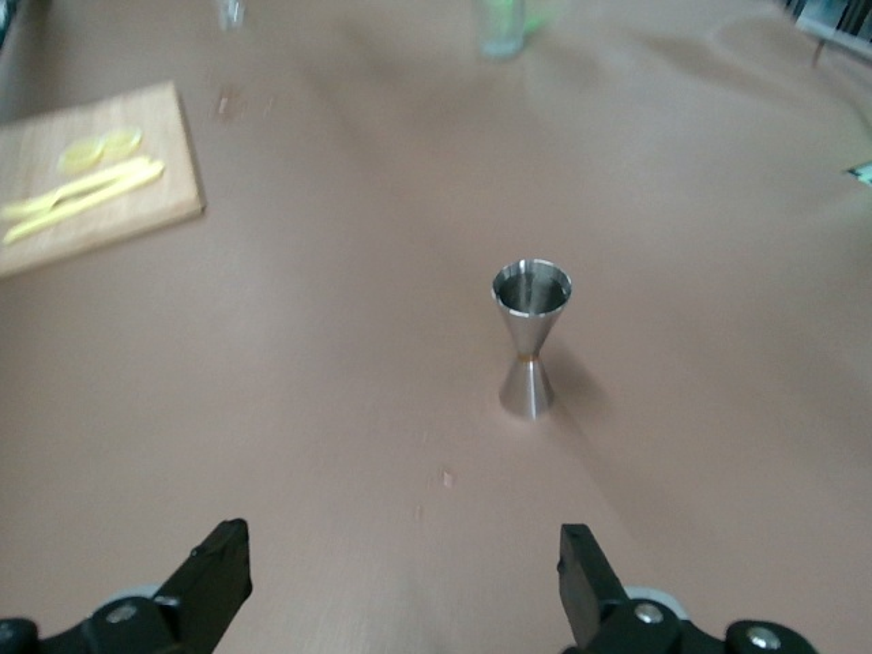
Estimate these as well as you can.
Query: With depth held fixed, what translation aligns the gripper with the steel jigger at pixel x=530, y=342?
Result: You'd go 6.8 cm right and 4.0 cm up.
Query: Would the hand remain short of the steel jigger at pixel x=530, y=342 following a 43 cm forward move along its axis? (yes/no)
Result: No
